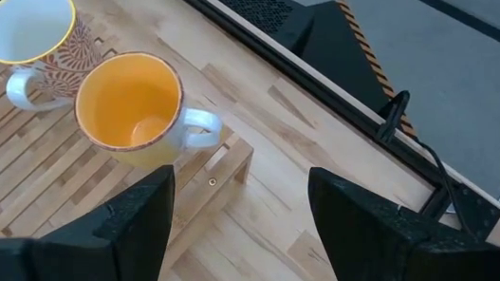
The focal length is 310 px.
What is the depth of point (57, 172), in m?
0.333
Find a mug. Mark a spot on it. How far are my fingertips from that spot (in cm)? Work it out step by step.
Where the fingertips would meet: pixel (245, 179), depth: about 10.9 cm
Mug: pixel (36, 38), depth: about 29.9 cm
Ahead = object depth - fingertip depth = 29.9 - 10.9 = 19.0 cm
Right of the fingertips: about -18.7 cm
Down from the fingertips: about -10.5 cm
Total distance = sqrt(ahead^2 + right^2 + down^2) = sqrt(19.0^2 + (-18.7)^2 + (-10.5)^2) = 28.7 cm
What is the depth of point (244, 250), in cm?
44.9
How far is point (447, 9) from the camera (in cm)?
165.7
